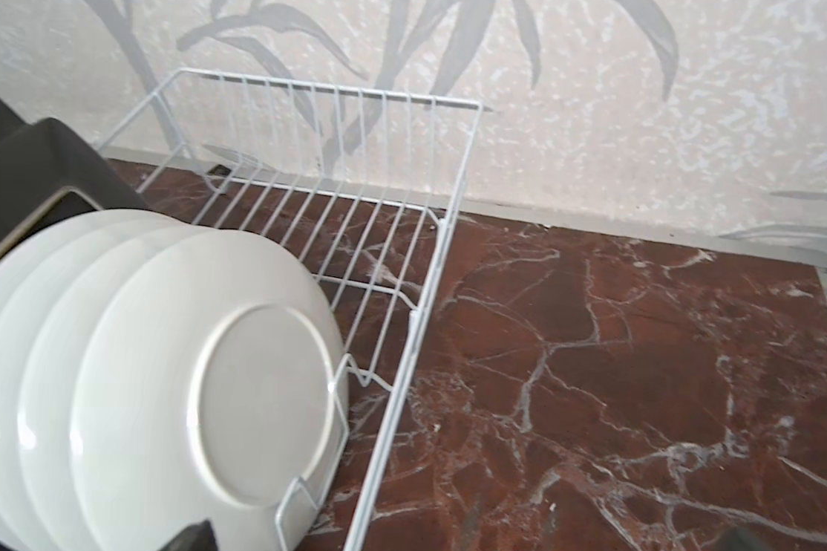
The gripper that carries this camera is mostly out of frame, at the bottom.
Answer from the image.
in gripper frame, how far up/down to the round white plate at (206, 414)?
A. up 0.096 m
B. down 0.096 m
B. down 0.096 m

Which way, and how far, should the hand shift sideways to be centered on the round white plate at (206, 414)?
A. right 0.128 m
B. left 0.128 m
B. left 0.128 m

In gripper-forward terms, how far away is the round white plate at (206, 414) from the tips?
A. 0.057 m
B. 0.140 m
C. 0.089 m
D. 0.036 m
B. 0.140 m

